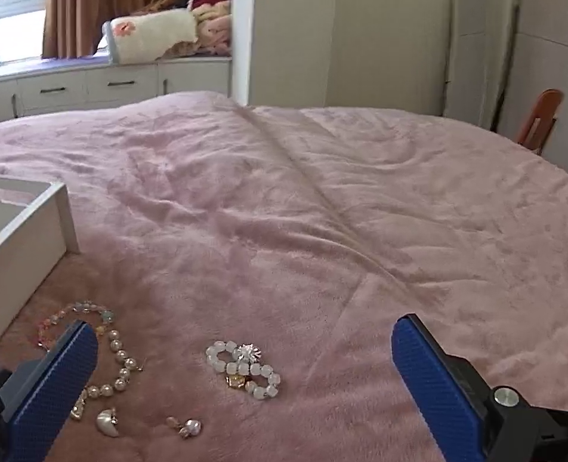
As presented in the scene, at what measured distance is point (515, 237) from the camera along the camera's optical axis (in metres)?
0.565

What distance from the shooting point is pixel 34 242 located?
33.6cm

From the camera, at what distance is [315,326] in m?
0.327

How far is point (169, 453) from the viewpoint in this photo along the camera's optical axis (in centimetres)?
23.4

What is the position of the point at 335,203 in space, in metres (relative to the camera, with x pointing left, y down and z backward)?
(-0.076, -0.040, -0.544)

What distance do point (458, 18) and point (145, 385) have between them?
2273mm

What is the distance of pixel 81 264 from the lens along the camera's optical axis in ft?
1.318

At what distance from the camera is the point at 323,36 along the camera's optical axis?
1.441 m

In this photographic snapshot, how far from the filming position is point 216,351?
0.318 m

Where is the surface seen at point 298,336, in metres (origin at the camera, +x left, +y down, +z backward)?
(-0.014, 0.095, -0.323)

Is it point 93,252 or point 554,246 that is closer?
point 93,252

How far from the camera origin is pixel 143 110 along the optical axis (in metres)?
0.787

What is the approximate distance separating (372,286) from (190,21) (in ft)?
5.423

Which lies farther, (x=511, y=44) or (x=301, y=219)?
(x=511, y=44)

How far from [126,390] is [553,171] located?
1147 millimetres

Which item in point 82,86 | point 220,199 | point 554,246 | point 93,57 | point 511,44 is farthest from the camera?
point 511,44

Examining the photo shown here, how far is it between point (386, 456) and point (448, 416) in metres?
0.184

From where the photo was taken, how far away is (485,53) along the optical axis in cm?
187.5

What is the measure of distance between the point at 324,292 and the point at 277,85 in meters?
1.338

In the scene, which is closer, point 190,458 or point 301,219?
point 190,458

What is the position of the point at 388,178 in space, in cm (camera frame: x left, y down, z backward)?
(-20.4, -9.9, -69.0)

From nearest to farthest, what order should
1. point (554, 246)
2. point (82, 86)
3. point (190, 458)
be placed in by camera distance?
point (190, 458), point (554, 246), point (82, 86)

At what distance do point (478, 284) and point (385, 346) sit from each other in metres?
0.207
